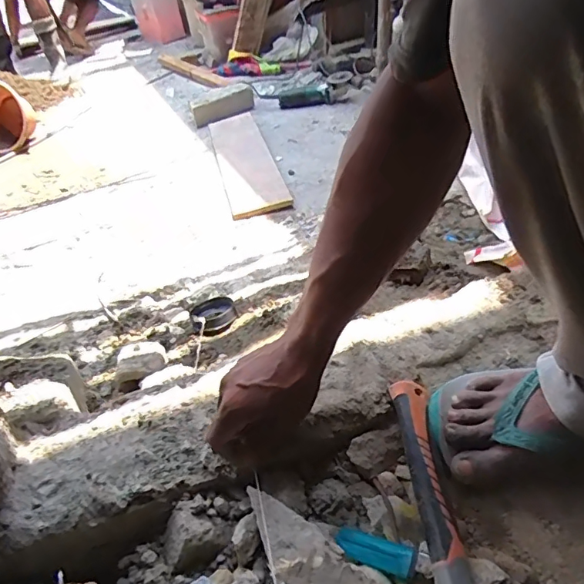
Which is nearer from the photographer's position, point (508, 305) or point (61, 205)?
point (508, 305)

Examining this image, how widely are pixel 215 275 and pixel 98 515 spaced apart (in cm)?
64.9

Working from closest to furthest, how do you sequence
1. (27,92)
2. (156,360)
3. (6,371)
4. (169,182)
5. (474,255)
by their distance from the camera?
(6,371) < (156,360) < (474,255) < (169,182) < (27,92)

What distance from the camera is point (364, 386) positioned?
50.0 centimetres

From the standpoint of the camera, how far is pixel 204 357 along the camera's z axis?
774 millimetres

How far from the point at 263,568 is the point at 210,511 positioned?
0.069m

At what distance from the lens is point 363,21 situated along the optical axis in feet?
7.107

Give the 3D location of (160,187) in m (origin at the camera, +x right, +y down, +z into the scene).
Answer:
(-0.400, -0.312, 1.477)

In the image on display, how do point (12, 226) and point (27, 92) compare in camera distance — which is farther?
point (27, 92)

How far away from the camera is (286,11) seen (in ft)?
8.206

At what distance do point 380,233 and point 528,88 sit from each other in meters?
0.186

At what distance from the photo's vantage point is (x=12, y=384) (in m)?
0.516

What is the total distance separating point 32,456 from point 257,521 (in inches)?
9.64

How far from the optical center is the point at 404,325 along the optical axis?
0.575 metres

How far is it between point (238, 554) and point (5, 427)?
10.35 inches

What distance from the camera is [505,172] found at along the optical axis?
0.280 metres

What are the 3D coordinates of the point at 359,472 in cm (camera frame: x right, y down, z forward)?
(6.6, 17.8, 46.9)

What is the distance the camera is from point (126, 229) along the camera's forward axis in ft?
4.342

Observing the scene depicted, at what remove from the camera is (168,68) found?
263.5 centimetres

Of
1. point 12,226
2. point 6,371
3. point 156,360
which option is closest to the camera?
point 6,371

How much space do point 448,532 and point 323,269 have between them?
0.764 ft

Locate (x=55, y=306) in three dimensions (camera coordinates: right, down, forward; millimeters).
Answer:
(-605, 36, 1197)

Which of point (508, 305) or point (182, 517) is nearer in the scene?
point (182, 517)
